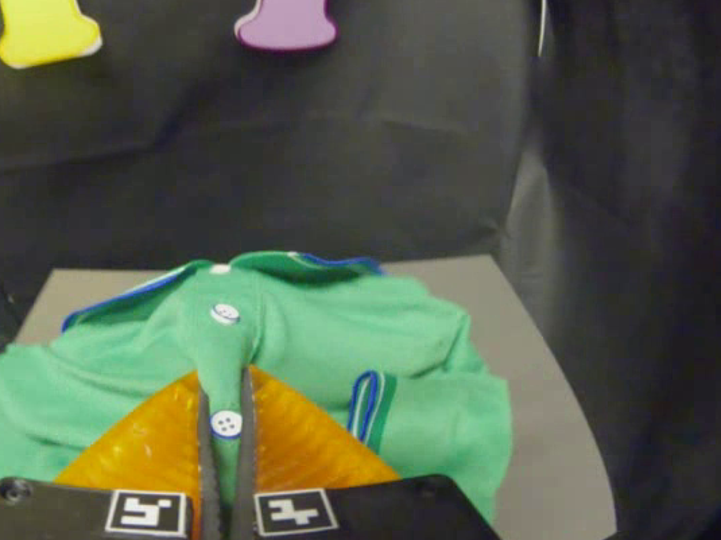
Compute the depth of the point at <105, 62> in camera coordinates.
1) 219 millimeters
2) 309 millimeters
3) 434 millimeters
3
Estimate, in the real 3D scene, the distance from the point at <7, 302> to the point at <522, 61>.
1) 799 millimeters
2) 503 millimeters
1
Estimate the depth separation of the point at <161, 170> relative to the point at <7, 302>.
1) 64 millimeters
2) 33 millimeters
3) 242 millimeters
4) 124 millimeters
3
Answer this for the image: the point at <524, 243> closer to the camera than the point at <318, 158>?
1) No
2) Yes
1
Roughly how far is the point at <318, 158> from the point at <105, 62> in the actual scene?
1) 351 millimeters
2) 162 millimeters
1
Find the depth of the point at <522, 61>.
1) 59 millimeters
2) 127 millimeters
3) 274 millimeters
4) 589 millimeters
4
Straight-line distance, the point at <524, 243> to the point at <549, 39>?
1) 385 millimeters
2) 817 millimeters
1
